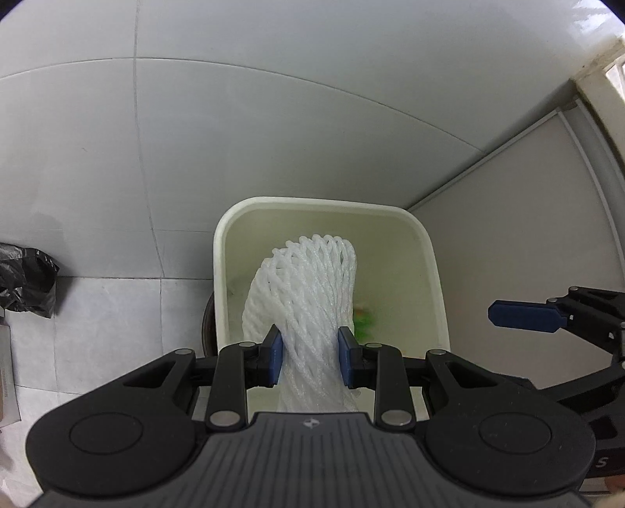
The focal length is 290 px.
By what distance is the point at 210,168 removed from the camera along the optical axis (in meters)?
0.252

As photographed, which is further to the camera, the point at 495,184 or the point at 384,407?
the point at 495,184

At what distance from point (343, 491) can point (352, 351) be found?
0.221ft

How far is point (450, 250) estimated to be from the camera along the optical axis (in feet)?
0.987

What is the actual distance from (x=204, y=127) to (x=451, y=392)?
24.8 cm

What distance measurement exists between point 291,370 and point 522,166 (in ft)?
0.907

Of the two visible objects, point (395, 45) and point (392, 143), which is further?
point (392, 143)

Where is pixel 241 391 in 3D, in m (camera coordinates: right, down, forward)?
(-0.023, 0.036, 0.070)

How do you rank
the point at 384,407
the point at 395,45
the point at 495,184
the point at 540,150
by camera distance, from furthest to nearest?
the point at 495,184, the point at 540,150, the point at 395,45, the point at 384,407

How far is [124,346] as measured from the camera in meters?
0.467

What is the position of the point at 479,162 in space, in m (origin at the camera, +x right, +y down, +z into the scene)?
(0.180, -0.118, 0.255)

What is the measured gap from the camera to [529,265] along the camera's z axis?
20.6 cm

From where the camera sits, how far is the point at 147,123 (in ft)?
0.566

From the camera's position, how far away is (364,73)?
6.58 inches

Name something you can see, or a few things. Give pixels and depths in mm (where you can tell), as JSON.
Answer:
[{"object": "cream waste bin", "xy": [234, 219]}, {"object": "white foam fruit net", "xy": [308, 297]}, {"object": "pale tiled floor", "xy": [116, 313], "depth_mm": 476}, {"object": "crumpled black plastic bag", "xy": [25, 279]}]

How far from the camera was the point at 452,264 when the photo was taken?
299mm

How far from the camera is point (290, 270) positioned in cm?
15.2

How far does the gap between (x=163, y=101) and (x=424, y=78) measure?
21.0 centimetres
